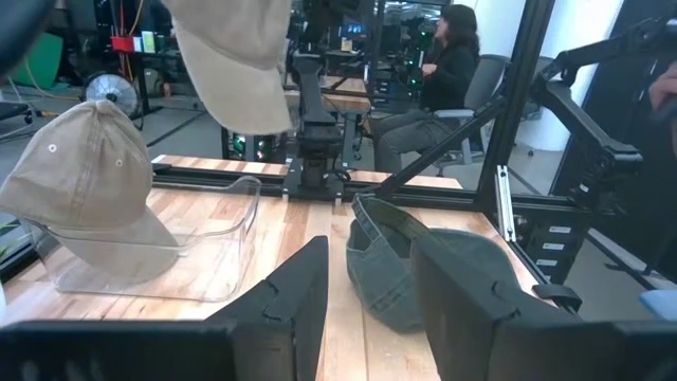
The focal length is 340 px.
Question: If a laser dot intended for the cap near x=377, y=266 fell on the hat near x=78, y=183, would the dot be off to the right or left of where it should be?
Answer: left

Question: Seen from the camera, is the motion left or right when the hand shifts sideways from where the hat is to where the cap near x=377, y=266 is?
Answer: right

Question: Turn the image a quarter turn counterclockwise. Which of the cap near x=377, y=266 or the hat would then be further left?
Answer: the hat

